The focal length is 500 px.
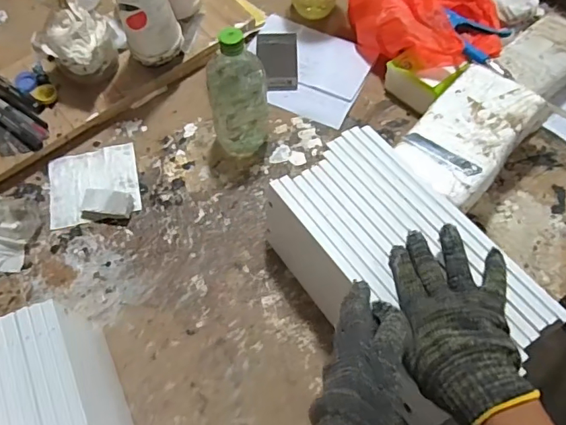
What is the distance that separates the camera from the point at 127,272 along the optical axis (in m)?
0.665

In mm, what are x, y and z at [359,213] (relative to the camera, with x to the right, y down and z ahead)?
(84, 1, 560)

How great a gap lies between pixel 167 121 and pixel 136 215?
0.555 feet

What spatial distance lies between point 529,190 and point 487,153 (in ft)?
0.436

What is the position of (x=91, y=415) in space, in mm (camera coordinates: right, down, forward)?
(-178, 188, 473)

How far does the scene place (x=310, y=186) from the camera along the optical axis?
579 mm

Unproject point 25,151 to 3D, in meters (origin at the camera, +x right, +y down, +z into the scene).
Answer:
(-0.376, -0.089, 0.717)

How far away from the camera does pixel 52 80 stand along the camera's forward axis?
2.523 ft

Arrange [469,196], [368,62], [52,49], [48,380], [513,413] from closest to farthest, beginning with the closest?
[513,413] < [48,380] < [469,196] < [52,49] < [368,62]

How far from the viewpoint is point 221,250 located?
684 mm

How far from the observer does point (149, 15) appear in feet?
2.231

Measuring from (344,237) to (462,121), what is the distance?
9.68 inches

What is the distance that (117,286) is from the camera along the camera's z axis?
2.146ft

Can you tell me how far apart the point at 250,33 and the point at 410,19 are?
0.271 m

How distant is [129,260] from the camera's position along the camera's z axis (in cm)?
67.3

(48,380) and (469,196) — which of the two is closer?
(48,380)

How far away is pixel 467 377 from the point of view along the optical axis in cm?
40.6

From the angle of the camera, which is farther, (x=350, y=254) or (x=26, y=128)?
(x=26, y=128)

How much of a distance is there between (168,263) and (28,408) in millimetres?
245

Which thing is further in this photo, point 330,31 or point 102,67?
point 330,31

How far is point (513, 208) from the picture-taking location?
69.5 cm

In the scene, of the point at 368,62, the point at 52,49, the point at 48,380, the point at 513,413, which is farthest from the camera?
the point at 368,62

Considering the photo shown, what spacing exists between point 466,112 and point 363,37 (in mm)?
250
